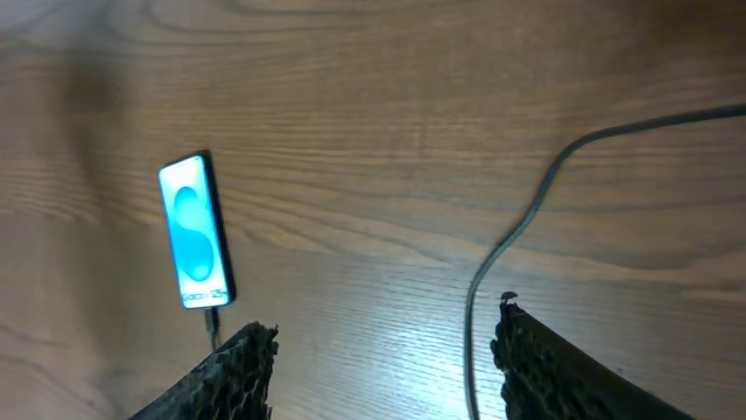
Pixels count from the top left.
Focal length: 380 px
Input: Determine if the end effector, advanced 15 centimetres along its pointing direction, would still be short of the phone at <184, 175>. Answer yes or no.
Output: yes
Input: lateral delta fingertips to the phone at <184, 175>
Use centimeters.
Output: 19.7 to the left
